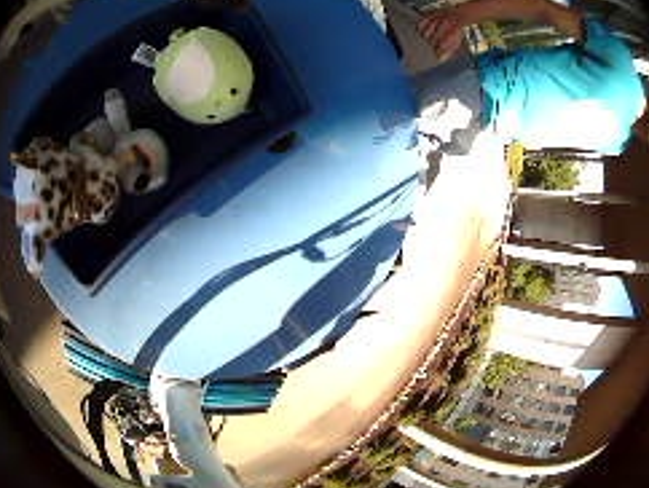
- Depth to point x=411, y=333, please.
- About 291.9 centimeters from the camera.
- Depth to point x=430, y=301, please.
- About 304.9 centimeters from the camera.
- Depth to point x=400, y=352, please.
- About 287.0 centimeters from the camera.
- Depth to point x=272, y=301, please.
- About 41.5 centimeters from the camera.
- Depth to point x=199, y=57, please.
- About 12.3 centimeters from the camera.
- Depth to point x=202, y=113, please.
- About 18.3 centimeters from the camera.
